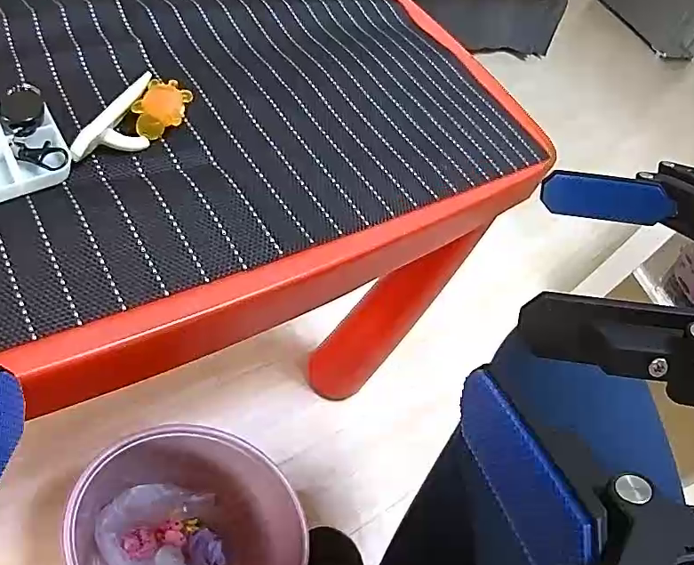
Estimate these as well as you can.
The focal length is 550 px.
Prompt: distance camera the surface at (412, 494)
Measure in inches.
Response: The camera is 29.5 inches from the surface at (412, 494).

Prompt: Along the viewing direction, how far away is the surface at (464, 465)? Measure in inches.
Response: About 14.3 inches.

Prompt: Would you say the surface at (611, 311) or the surface at (541, 67) is farther from the camera?
Response: The surface at (541, 67) is the more distant one.

Prompt: Is the surface at (602, 39) farther from the camera than the surface at (250, 547), or is it the other way around?
Response: The surface at (602, 39), I'd say.

Prompt: How far back from the lens is the surface at (404, 20)? Measure in inches.
Response: Somewhere near 18.7 inches.

Prompt: Estimate the true distance between the surface at (404, 20) and the surface at (250, 547). Measure in inches.
Response: The distance is about 21.7 inches.

